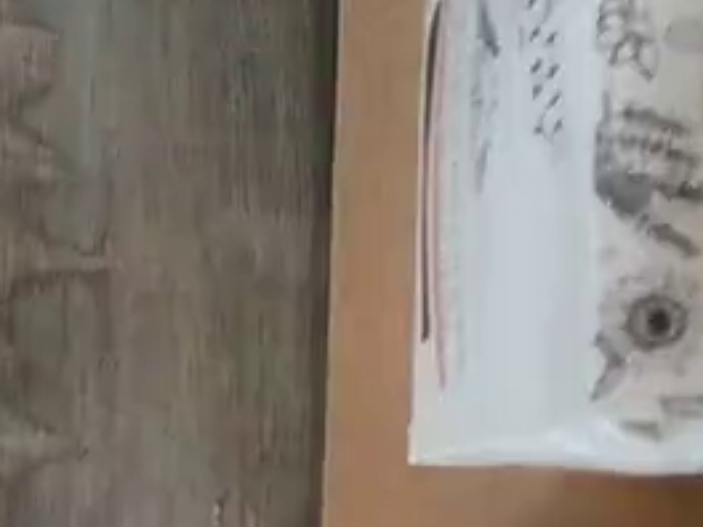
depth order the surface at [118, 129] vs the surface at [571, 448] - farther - the surface at [118, 129]
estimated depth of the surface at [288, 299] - 17.6 inches
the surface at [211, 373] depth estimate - 17.4 inches
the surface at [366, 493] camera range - 14.6 inches
